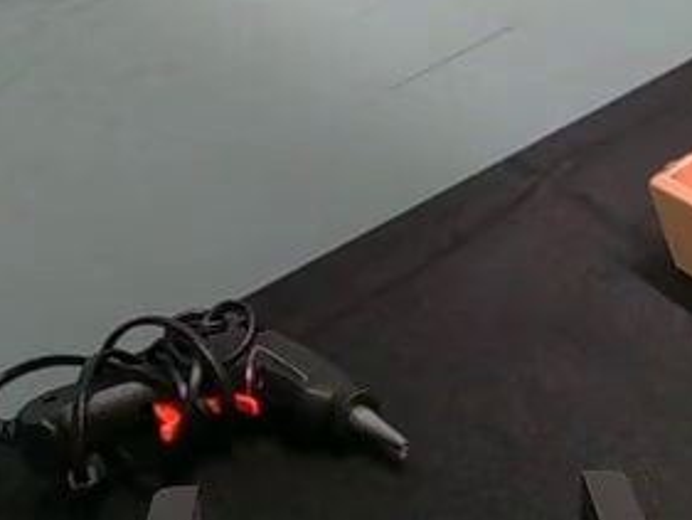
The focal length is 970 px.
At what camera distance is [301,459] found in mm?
361

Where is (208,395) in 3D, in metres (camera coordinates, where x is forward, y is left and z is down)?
(0.368, 0.051, 0.049)

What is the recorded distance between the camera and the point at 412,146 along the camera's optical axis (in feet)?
2.536

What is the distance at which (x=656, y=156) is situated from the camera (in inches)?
17.14

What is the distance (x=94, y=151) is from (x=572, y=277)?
421 mm

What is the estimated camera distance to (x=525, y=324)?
37.6 centimetres

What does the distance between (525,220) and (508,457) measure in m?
0.136

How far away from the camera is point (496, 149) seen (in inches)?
31.37

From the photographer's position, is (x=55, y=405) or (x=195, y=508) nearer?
(x=195, y=508)

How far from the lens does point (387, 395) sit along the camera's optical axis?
0.373m

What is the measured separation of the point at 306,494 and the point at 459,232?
0.491ft

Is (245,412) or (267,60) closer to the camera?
(245,412)

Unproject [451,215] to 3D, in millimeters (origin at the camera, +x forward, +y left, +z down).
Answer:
(458, -50, -21)

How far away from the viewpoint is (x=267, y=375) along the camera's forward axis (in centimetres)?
37.0

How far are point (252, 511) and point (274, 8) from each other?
1.429 feet

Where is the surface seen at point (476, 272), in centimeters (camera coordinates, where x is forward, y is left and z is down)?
(41.5, -5.5, 0.4)

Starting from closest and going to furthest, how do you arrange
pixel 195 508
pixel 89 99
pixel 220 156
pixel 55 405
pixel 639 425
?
pixel 195 508
pixel 639 425
pixel 55 405
pixel 89 99
pixel 220 156

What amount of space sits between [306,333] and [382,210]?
1.224 feet

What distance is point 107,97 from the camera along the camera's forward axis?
68.3 centimetres

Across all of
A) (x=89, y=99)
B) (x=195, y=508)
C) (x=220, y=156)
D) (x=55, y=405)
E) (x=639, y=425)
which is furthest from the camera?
(x=220, y=156)

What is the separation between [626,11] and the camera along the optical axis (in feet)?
2.563

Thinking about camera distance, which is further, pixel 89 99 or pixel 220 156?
pixel 220 156

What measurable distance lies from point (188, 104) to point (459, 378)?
0.403 metres
